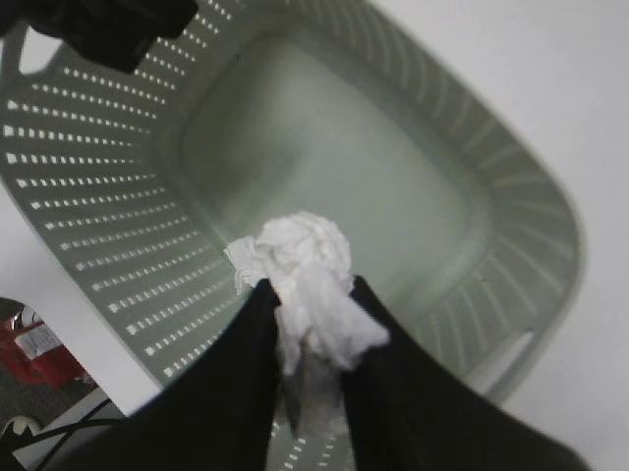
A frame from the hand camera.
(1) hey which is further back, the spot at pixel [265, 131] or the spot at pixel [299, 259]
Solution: The spot at pixel [265, 131] is farther.
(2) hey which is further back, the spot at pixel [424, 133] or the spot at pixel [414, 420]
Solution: The spot at pixel [424, 133] is farther.
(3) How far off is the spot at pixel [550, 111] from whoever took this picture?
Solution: Estimated at 11.6 inches.
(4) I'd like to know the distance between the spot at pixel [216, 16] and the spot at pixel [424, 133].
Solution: Approximately 5.9 inches.
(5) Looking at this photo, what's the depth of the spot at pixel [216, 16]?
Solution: 12.1 inches, roughly.
